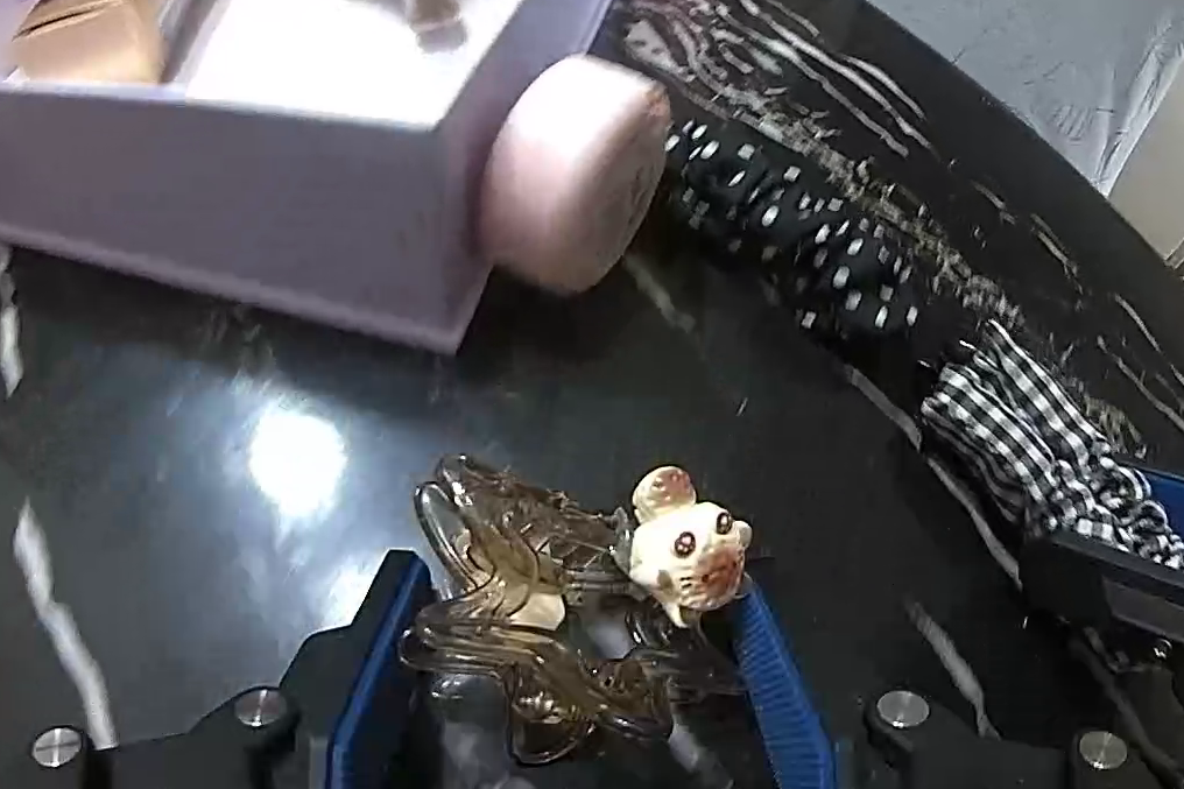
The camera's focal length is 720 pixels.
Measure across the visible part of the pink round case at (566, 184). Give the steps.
True span ≈ 4.8 cm
Edges: (524, 281), (618, 66)
Span in pixels = √((618 - 524)² + (281 - 66)²) = 235 px
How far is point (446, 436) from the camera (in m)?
0.143
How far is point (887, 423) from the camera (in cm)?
15.6
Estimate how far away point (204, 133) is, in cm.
11.3
